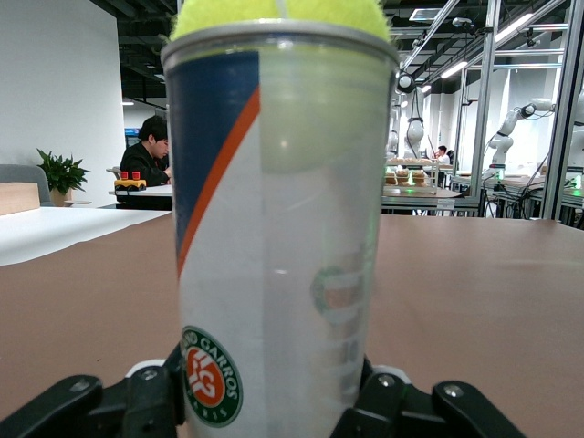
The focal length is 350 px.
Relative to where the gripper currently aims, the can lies 0.7 cm to the right and 6.6 cm up.
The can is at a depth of 8.4 cm.
